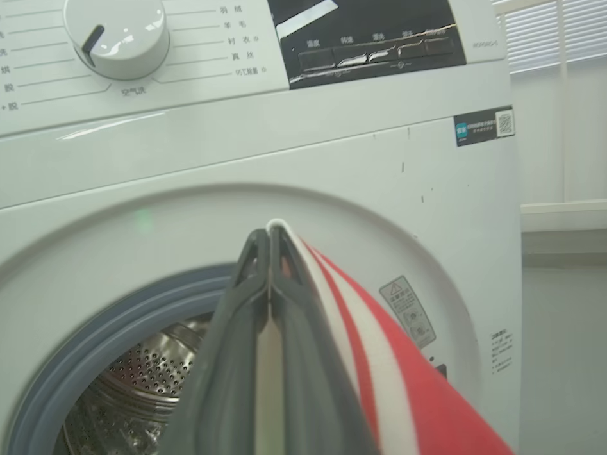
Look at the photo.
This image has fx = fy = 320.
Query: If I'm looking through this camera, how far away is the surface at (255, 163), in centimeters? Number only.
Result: 20.8
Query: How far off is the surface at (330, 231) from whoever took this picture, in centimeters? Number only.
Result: 25.3
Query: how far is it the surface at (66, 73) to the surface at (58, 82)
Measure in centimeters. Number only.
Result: 0.7
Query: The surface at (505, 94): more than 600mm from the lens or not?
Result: No.
